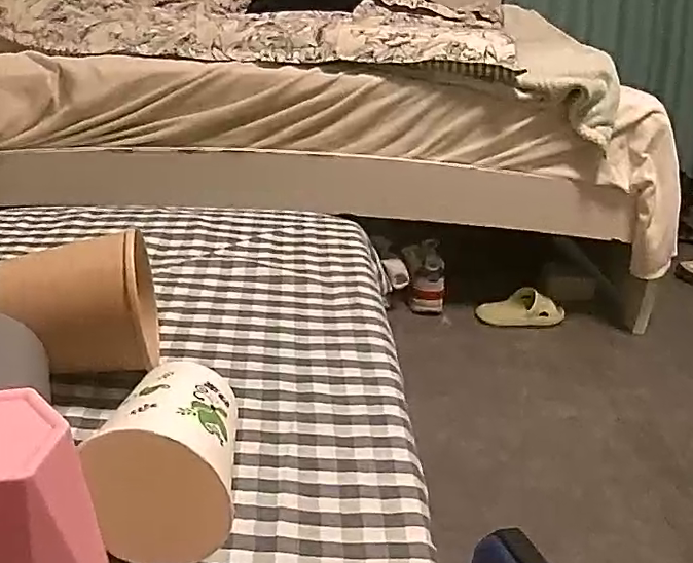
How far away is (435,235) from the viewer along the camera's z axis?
5.453 ft

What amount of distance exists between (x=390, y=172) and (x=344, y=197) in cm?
11.4

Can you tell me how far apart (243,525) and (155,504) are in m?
0.06

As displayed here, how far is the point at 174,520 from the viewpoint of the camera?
22.9 cm

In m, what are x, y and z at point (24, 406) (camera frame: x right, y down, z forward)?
(-0.106, 0.041, 0.188)

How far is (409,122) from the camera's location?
4.406ft

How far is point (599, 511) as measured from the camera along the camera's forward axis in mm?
1000

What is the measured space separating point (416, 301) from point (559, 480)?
599 millimetres

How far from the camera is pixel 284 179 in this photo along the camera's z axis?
1.35m

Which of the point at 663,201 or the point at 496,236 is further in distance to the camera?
the point at 496,236

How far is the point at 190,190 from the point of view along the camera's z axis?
134.0 centimetres

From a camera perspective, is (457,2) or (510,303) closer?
(510,303)

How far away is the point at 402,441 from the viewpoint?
0.34m

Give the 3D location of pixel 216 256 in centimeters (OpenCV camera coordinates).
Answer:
(-10.8, -2.1, 52.1)

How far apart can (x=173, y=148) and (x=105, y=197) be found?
0.631ft

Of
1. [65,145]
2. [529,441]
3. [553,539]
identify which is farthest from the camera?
[65,145]

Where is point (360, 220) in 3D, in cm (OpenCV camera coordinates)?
(3.7, -15.3, 159.3)

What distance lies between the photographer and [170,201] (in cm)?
134.8

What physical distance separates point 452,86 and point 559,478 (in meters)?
0.81

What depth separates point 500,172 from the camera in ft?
4.51

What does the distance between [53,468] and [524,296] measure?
154.4 centimetres

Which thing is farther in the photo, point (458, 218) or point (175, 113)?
point (458, 218)

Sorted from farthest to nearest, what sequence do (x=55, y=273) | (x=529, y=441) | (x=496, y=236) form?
1. (x=496, y=236)
2. (x=529, y=441)
3. (x=55, y=273)
